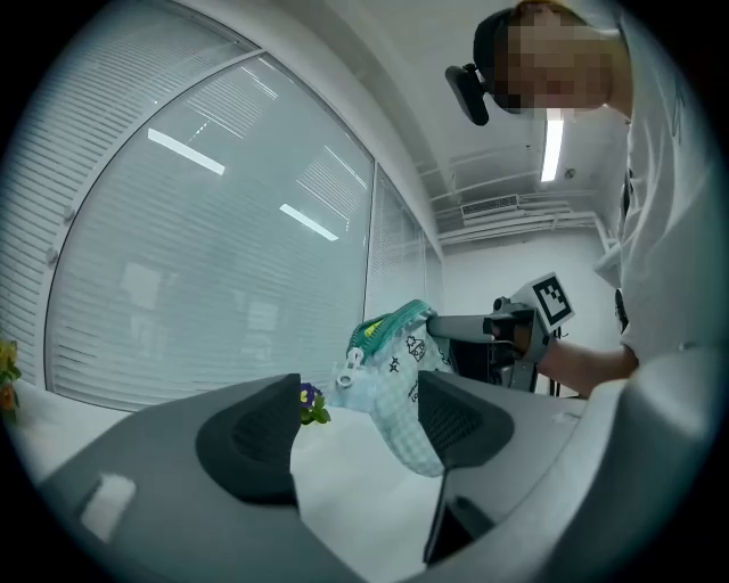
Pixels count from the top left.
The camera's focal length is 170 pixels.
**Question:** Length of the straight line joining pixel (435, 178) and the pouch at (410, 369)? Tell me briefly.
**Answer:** distance from pixel (435, 178) to the pouch at (410, 369) is roughly 2.97 m

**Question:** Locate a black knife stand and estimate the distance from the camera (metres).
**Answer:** I don't see a black knife stand.

